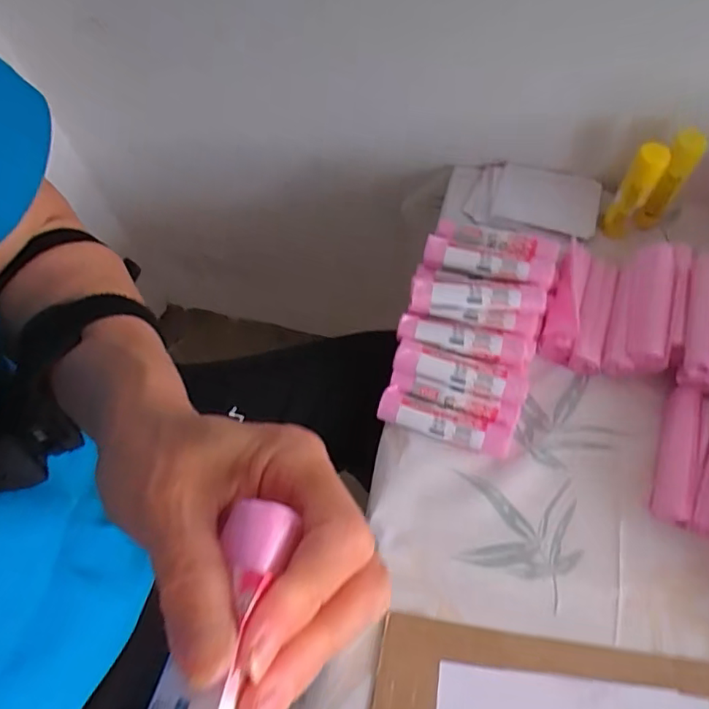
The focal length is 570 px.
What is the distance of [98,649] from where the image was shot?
1.279 ft

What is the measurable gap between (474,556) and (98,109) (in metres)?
0.787

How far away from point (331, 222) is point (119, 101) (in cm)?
33.8

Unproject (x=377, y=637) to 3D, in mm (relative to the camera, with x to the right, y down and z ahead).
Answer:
(19, 221, 447)

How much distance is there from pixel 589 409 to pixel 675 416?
0.071m

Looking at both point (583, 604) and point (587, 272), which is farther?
point (587, 272)

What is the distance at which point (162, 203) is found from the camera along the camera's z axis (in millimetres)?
927

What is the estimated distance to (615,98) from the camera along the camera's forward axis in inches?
19.92

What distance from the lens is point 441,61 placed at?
18.18 inches

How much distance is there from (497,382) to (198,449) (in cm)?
35.1

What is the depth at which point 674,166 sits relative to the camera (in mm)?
514

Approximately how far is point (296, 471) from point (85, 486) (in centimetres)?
22.8

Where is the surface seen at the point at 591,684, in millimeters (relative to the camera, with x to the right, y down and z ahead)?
(177, 246, 421)

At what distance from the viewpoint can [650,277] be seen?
0.526 metres

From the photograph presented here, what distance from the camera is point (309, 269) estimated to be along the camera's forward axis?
0.925 meters

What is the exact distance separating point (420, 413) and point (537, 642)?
20.0 centimetres

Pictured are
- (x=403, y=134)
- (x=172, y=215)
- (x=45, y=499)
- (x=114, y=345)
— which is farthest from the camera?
(x=172, y=215)

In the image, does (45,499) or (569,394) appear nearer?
(45,499)

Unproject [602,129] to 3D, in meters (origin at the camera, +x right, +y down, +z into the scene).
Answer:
(0.247, -0.224, 0.556)

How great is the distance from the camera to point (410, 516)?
48.5cm

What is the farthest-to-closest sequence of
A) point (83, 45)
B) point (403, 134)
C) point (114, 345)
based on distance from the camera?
point (83, 45)
point (403, 134)
point (114, 345)

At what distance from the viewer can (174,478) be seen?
0.183 meters

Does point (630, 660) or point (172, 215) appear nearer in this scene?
point (630, 660)
